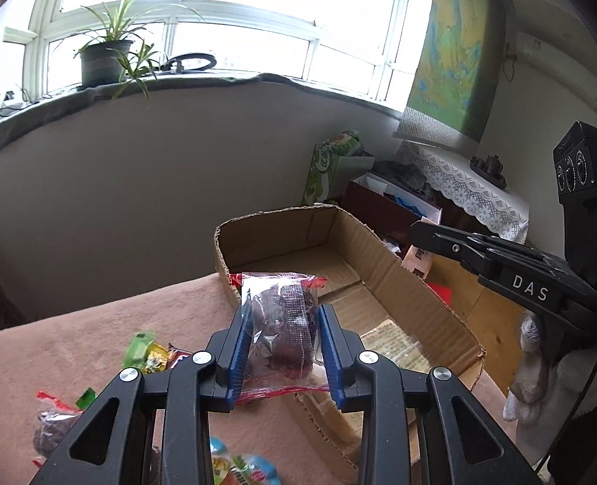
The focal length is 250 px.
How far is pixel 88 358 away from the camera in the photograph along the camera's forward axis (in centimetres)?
14.7

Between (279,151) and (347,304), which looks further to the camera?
(279,151)

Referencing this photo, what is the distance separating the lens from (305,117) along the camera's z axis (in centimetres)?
69.7

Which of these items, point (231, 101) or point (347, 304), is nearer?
point (347, 304)

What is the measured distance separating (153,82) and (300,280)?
0.562 m

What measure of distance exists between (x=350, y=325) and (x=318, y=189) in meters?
0.651

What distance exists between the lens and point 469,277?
0.816m

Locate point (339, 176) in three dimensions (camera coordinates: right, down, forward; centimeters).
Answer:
(13.6, -21.4, 78.6)

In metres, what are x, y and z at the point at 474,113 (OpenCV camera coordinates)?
(1.291, -0.937, 1.282)

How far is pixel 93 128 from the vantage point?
36.1 cm

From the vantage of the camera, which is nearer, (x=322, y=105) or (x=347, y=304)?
(x=347, y=304)

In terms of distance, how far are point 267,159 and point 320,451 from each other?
0.720 meters

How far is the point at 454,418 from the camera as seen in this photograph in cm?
4.5

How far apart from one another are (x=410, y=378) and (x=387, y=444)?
0.109ft

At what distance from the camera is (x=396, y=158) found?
3.561 ft

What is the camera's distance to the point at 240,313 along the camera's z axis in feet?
0.334

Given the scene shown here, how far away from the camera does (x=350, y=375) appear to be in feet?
0.242
